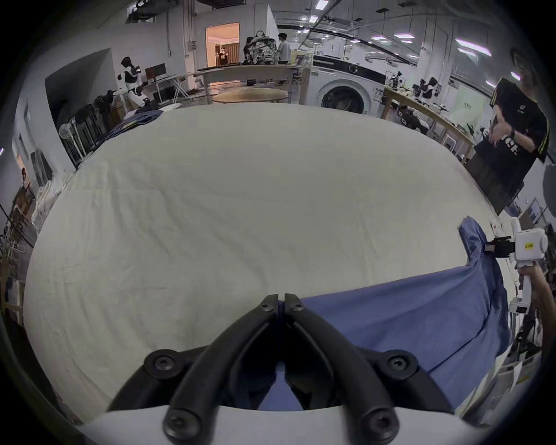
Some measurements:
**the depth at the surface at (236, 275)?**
18.1 centimetres

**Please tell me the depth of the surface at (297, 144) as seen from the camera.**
36.6 centimetres

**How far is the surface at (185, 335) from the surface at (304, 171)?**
31.3 centimetres

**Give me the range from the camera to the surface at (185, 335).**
13.4 centimetres

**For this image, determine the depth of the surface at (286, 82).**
103.6 centimetres

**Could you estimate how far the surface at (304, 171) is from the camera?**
30.0 centimetres

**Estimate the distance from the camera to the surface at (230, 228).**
21.7 centimetres

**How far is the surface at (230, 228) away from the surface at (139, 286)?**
15.0 centimetres

